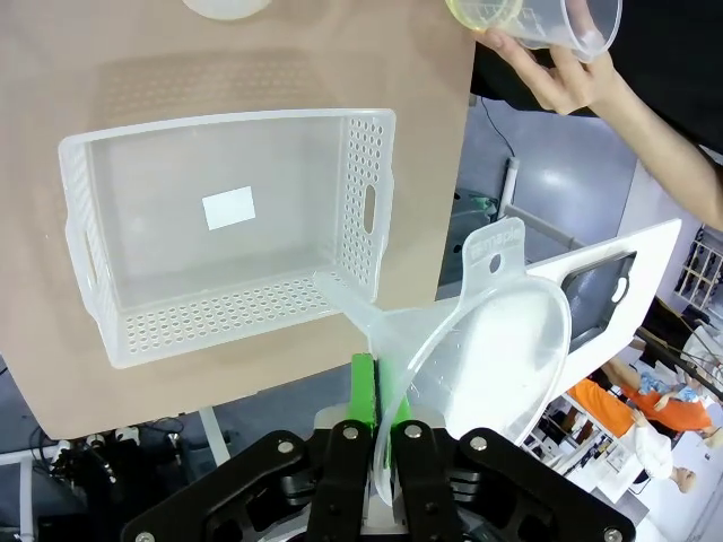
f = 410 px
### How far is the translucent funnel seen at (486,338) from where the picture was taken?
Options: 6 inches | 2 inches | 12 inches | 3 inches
6 inches

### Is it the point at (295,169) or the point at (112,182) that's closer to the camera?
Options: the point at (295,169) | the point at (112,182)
the point at (112,182)

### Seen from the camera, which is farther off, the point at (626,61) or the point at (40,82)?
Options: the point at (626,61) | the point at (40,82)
the point at (626,61)

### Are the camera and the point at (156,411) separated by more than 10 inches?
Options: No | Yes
Yes

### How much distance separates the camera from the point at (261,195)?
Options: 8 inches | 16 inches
16 inches

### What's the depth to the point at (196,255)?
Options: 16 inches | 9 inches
16 inches

